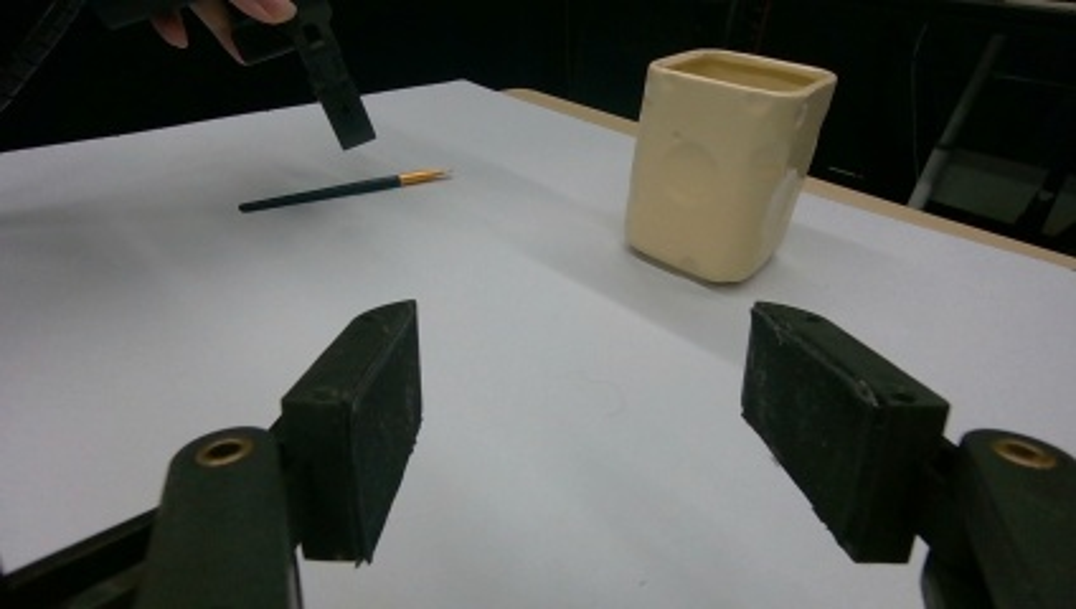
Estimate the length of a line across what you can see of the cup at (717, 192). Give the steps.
Real size ≈ 13.4 cm
Edges: (701, 277), (746, 53)
Size in pixels = √((746 - 701)² + (277 - 53)²) = 228 px
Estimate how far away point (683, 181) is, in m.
0.29
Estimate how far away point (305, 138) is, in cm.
47.9
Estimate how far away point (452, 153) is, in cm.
47.0
